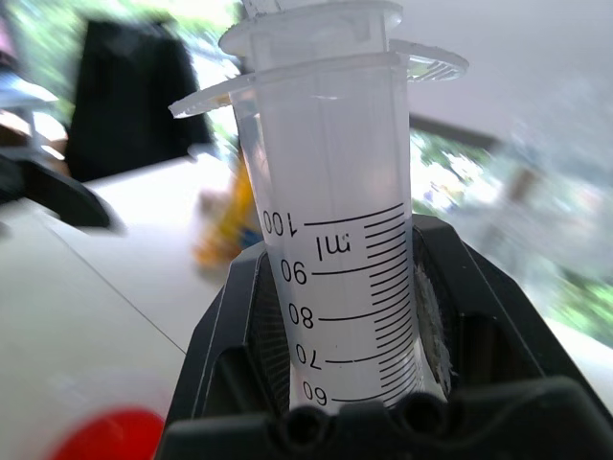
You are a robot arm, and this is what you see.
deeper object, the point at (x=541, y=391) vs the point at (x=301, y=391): The point at (x=301, y=391).
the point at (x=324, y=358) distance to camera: 84 millimetres.
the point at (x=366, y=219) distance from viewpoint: 74 millimetres.
